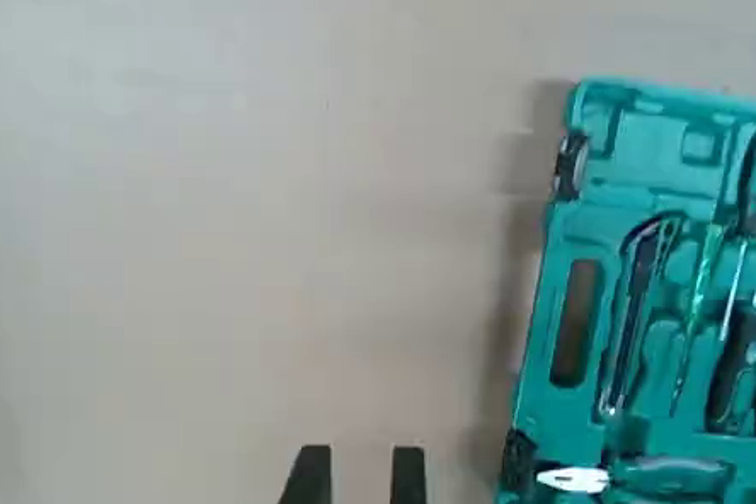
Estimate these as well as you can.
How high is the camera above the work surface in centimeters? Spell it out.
forty-nine centimetres
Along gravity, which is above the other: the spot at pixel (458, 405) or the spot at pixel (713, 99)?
the spot at pixel (713, 99)
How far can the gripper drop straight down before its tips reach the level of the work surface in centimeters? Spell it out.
thirty-five centimetres
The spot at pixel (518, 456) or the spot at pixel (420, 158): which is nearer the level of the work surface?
the spot at pixel (420, 158)
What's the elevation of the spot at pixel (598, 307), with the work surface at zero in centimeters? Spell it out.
three centimetres
